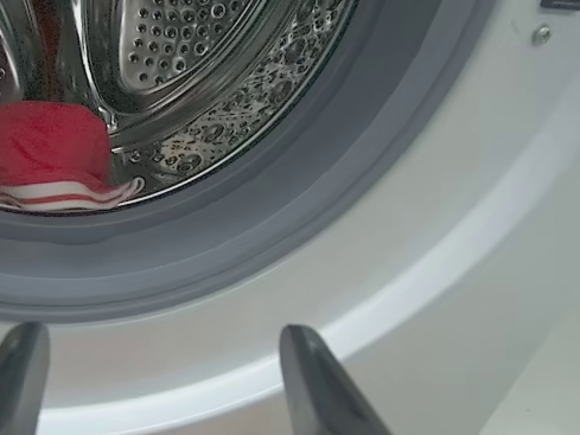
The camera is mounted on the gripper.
Which is closer: the surface at (444,321), the surface at (263,274)?
The surface at (263,274)

Could you estimate how far the surface at (515,72) is from the camera?
Roughly 10.6 inches

Please tell me the depth of the surface at (413,119) as seen from the camera.
Roughly 10.5 inches

Need depth of the surface at (489,20) from the camera.
Roughly 10.0 inches

Quick check: how far is the surface at (489,20) from the surface at (413,119)?
Roughly 1.8 inches

